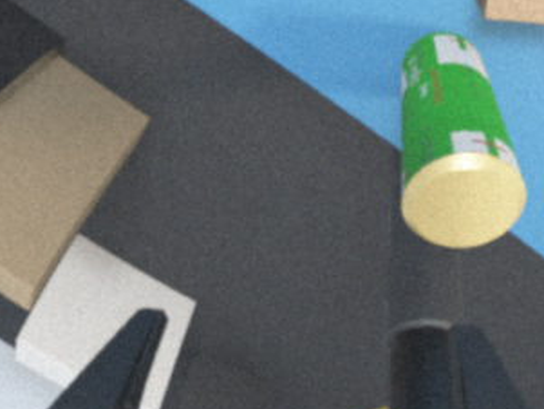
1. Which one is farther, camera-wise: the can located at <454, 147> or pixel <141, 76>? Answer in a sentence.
Pixel <141, 76> is further.
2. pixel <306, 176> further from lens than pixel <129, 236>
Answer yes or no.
No
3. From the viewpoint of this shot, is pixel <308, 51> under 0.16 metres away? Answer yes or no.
No
